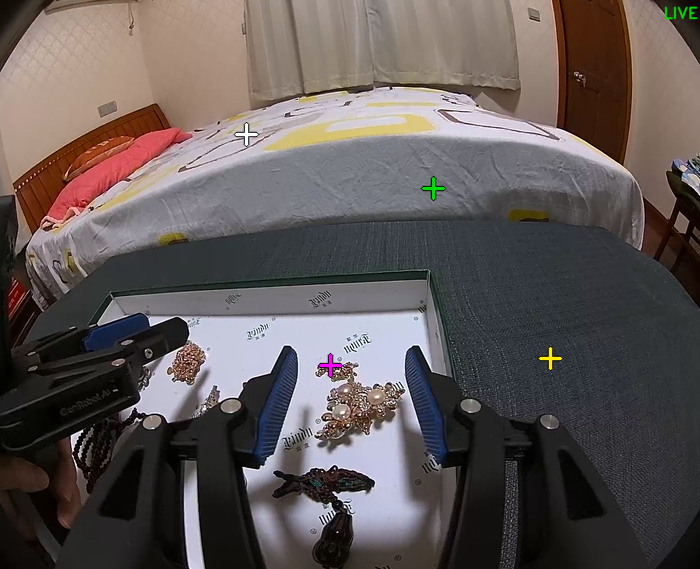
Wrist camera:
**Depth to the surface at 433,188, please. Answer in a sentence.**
The camera is 32 centimeters from the surface at 433,188.

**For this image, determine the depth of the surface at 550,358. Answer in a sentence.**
I'd say 15 centimeters.

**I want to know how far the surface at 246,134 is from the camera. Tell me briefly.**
64 centimeters.

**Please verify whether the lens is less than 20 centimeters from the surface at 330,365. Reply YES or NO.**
YES

